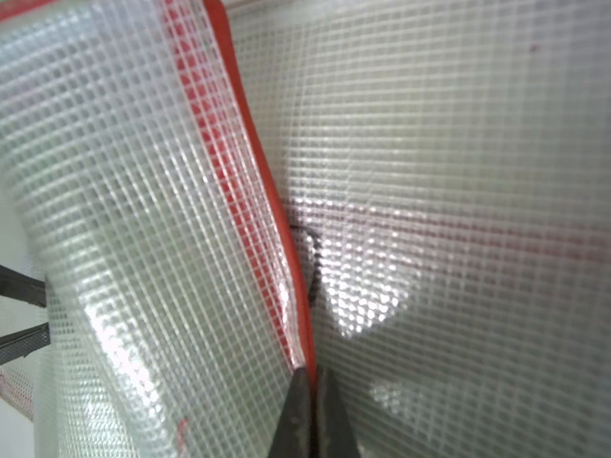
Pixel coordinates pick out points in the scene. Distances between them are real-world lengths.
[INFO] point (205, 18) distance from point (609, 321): 0.12 meters
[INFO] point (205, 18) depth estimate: 0.08 meters
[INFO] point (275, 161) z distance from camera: 0.09 meters
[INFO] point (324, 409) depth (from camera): 0.08 meters
